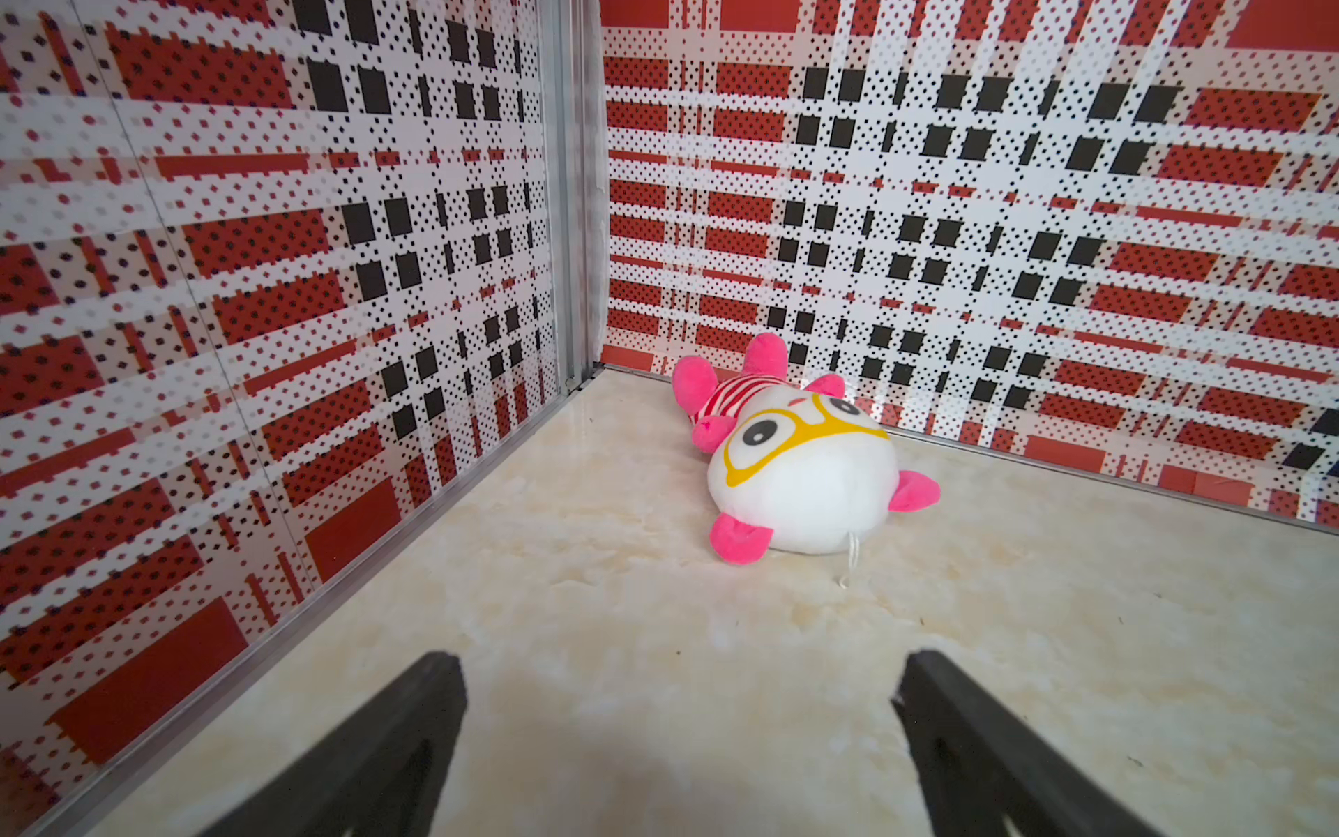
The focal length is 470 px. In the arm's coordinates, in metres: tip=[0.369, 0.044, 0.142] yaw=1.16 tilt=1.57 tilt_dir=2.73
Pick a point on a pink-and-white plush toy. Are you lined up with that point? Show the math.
Pink-and-white plush toy: at (806, 480)
Going straight down, the gripper lands: below the image
Gap right in the image ≈ 0.080 m
Gap up in the image ≈ 0.165 m
Image right, in the arm's axes = (cos(yaw), sin(yaw)) = (cos(1.16), sin(1.16)) = (0.399, 0.917)
Image up, in the arm's axes = (-sin(yaw), cos(yaw)) = (-0.917, 0.399)
Move = gap right · image right + gap up · image up = 0.080 · (0.399, 0.917) + 0.165 · (-0.917, 0.399) = (-0.119, 0.139) m
Target = tip + move = (0.369, 0.044) + (-0.119, 0.139) = (0.250, 0.183) m
Distance to move = √((-0.119)² + 0.139²) = 0.183 m
Lined up (within 0.02 m)? 0.183 ≥ 0.02, so no
